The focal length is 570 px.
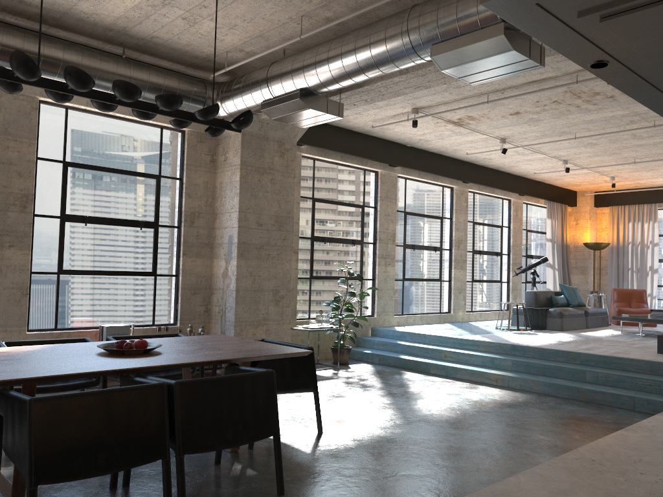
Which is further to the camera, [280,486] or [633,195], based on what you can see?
[633,195]

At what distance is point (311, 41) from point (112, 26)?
2.03 meters

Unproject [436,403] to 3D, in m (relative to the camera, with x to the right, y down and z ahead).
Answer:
(1.11, 1.65, 6.12)

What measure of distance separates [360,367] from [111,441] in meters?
5.69

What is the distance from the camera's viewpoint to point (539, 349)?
7568 millimetres

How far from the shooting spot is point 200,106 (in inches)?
267

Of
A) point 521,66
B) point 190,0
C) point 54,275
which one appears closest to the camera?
point 521,66

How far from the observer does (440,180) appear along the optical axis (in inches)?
436

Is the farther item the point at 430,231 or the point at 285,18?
the point at 430,231

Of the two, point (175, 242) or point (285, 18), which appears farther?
point (175, 242)

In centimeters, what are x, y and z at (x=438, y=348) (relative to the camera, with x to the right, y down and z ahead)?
(155, 146, 838)

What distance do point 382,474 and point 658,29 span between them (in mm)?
3642

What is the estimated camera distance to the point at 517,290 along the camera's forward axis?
13.1 m

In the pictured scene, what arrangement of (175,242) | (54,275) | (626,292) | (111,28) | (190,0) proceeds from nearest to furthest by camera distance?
(190,0) < (111,28) < (54,275) < (175,242) < (626,292)

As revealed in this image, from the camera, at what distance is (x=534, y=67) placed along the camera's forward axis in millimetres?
4582

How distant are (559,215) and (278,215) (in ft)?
30.3

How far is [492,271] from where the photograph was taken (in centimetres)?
1255

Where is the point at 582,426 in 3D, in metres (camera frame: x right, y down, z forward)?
(2.33, 1.66, 5.33)

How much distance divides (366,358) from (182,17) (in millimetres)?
5513

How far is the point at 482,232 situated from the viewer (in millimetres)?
12283

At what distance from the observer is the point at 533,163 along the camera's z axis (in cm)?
1144

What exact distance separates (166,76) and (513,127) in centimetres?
516

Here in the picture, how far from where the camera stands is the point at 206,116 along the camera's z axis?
4.27m
